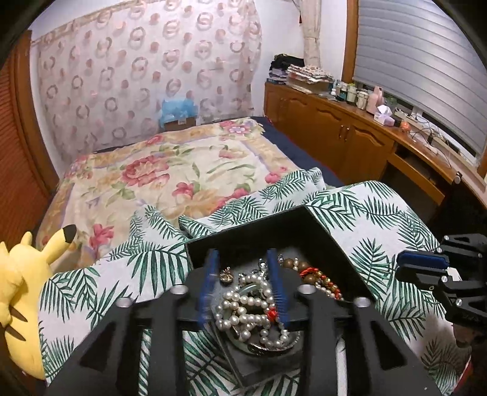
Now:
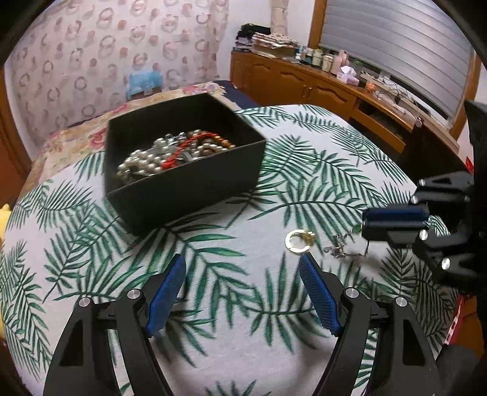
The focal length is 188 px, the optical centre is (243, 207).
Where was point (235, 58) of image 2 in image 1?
[269, 90]
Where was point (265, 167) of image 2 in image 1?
hidden
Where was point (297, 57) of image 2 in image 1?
[333, 92]
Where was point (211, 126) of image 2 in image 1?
[302, 243]
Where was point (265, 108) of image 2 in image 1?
[338, 195]
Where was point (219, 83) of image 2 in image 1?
[257, 119]
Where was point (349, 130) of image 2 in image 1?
[408, 216]
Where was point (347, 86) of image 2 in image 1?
[384, 128]
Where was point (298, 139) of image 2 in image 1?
[374, 244]
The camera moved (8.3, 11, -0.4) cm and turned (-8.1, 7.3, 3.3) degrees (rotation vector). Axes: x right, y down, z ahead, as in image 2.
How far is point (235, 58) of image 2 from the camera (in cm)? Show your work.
Match in image 1: (269, 90)
Lens distortion: too large to triangulate
Depth by eye ≈ 157.2 cm
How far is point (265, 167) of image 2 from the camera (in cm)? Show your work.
Match in image 1: hidden, so can't triangulate
Depth by eye ≈ 20.6 cm
